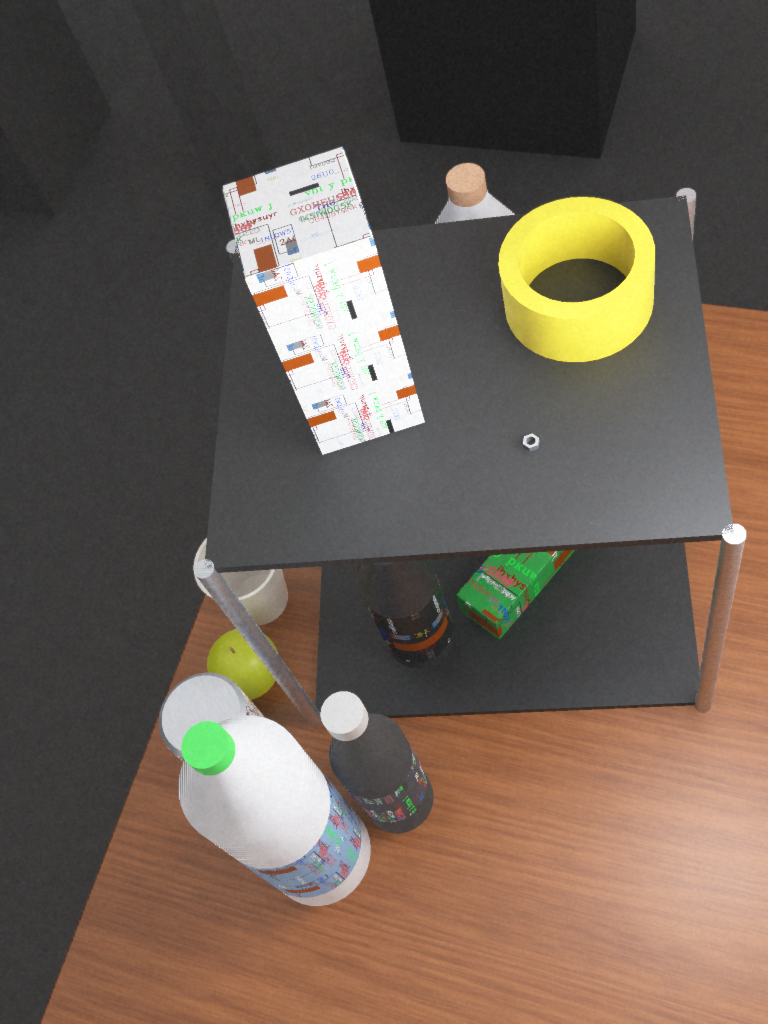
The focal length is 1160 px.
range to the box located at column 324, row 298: 25.7 in
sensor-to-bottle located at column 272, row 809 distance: 29.7 in
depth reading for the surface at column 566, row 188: 85.6 in
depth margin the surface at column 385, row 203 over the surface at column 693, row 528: 60.1 in
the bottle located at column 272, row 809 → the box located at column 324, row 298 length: 13.0 in
